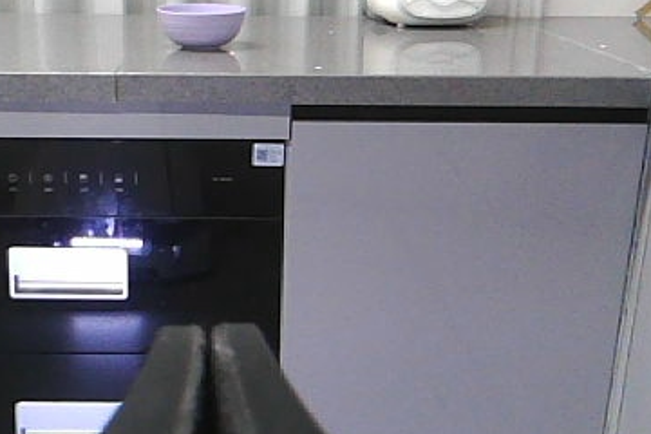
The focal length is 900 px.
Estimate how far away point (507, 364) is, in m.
1.244
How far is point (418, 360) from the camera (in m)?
1.242
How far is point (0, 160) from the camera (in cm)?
116.8
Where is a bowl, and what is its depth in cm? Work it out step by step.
Location: (194, 24)
Edge pixels: (161, 26), (241, 26)
Apparent span = 241 - 161 = 80 px
True span ≈ 11.8 cm
Depth = focal length · true span / apparent span = 900 · 11.8 / 80 = 132.8 cm
